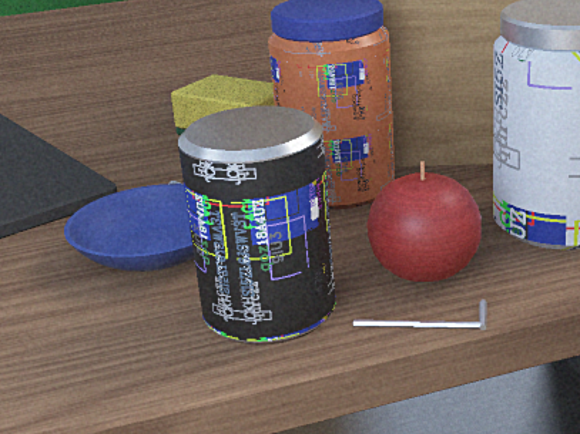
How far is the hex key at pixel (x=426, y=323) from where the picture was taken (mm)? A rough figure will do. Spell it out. Five hundred two millimetres.
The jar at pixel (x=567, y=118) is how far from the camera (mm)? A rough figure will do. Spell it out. Five hundred twenty-eight millimetres.
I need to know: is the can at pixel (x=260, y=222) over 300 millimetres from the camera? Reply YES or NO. YES.
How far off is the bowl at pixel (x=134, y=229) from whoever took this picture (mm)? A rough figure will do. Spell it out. Six hundred thirty-six millimetres.
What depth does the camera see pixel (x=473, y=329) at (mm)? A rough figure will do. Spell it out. Four hundred ninety-nine millimetres.
